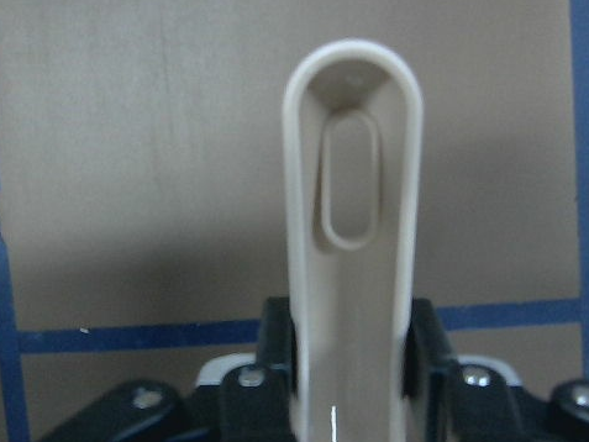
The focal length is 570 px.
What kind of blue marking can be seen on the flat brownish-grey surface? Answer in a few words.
Straight blue lines

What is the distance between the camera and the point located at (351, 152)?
22.5 cm

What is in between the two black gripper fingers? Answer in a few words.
A long off-white handle-like object

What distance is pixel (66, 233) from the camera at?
23.8 cm

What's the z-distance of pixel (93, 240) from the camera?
23.7 cm

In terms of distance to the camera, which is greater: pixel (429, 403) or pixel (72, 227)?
Pixel (72, 227)

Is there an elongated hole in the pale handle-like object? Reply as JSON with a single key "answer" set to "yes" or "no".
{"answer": "yes"}

